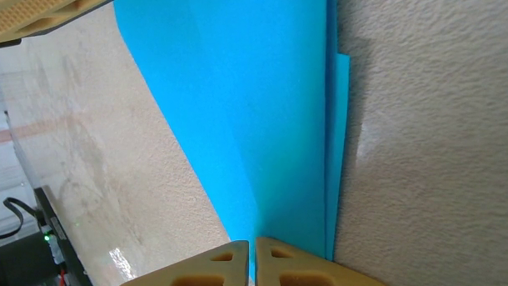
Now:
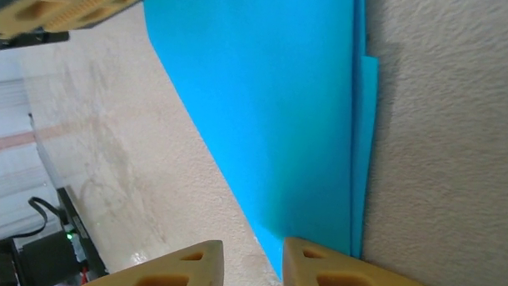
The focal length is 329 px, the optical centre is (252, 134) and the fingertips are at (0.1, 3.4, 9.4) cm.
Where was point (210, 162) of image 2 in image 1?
[183, 161]
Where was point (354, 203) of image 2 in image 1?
[327, 203]
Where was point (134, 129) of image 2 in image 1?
[108, 127]
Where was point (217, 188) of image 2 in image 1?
[191, 187]
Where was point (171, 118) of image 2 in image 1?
[145, 115]
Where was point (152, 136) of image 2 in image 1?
[126, 133]
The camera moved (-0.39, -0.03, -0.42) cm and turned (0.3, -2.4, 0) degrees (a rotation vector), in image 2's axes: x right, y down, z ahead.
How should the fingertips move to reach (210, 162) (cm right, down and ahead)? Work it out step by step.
In image 1: (183, 161)
Lens distortion: small
Corrected for the turn = (183, 161) rotated by (-0.3, 2.4, 0) degrees = (197, 163)
Shift in x = 197 - 210 = -13 px
Pixels from centre = 197 - 252 = -55 px
Depth = (focal length * move right - pixels from centre * move ahead) / shift = (329 * (-0.39) - (-55) * (-0.42)) / (-13) = (-128.31 - 23.1) / (-13) = -151.41 / (-13) = 11.6 cm
Right of the camera = (x - centre x) * depth / focal length = (210 - 252) * 11.6 / 329 = -1.5 cm
Down from the camera = (y - centre y) * depth / focal length = (162 - 134) * 11.6 / 329 = 1.0 cm
From the fingertips = (right, down, depth) - fingertips = (-1.5, 1.0, 11.6) - (0.1, 3.4, 9.4) = (-1.6, -2.4, 2.2) cm
Between the fingers? no
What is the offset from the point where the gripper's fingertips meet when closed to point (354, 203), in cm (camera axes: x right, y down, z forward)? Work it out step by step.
In image 1: (327, 203)
Lens distortion: small
Corrected for the turn = (327, 203) rotated by (-0.3, 2.4, 0) degrees = (342, 206)
Shift in x = 342 - 354 = -12 px
Pixels from centre = 342 - 252 = 90 px
Depth = (focal length * move right - pixels from centre * move ahead) / shift = (329 * (-0.39) - 90 * (-0.42)) / (-12) = (-128.31 - (-37.8)) / (-12) = -90.51 / (-12) = 7.5 cm
Right of the camera = (x - centre x) * depth / focal length = (354 - 252) * 7.5 / 329 = 2.3 cm
Down from the camera = (y - centre y) * depth / focal length = (203 - 134) * 7.5 / 329 = 1.6 cm
From the fingertips = (right, down, depth) - fingertips = (2.3, 1.6, 7.5) - (0.1, 3.4, 9.4) = (2.2, -1.8, -1.9) cm
Between the fingers? no
